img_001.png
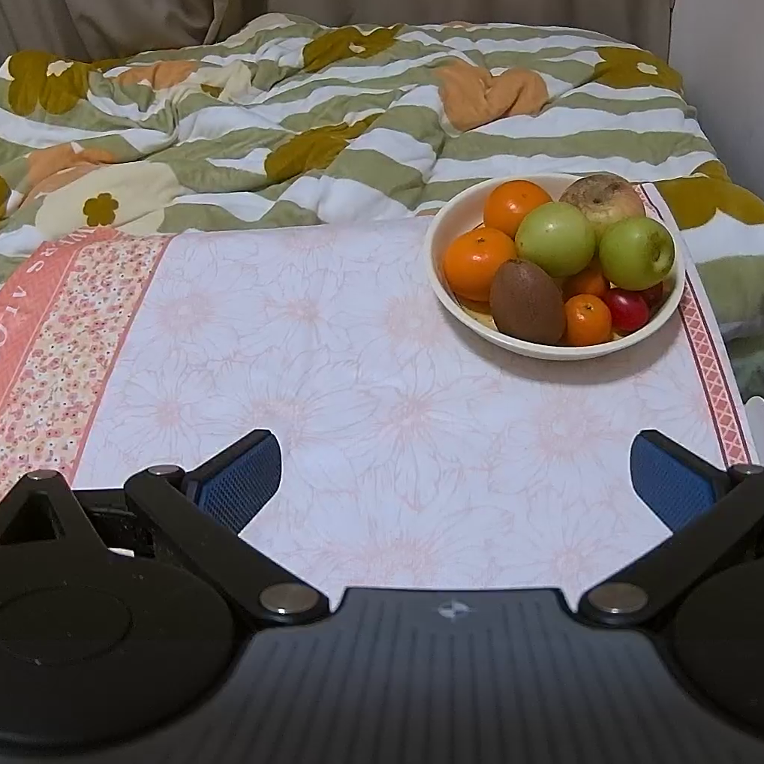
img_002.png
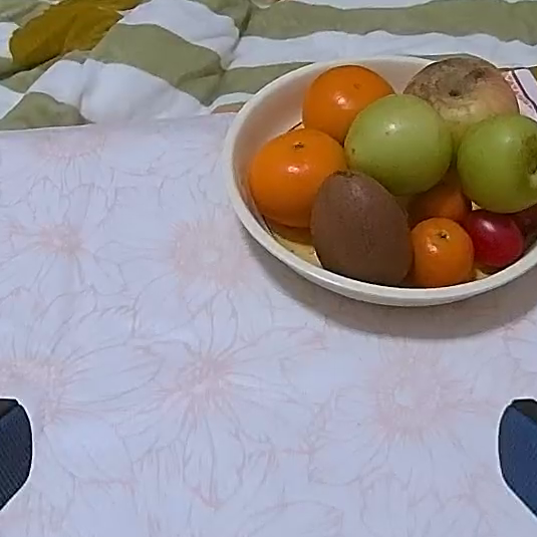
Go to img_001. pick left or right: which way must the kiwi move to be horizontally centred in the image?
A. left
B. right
A.
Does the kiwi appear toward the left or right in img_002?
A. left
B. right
B.
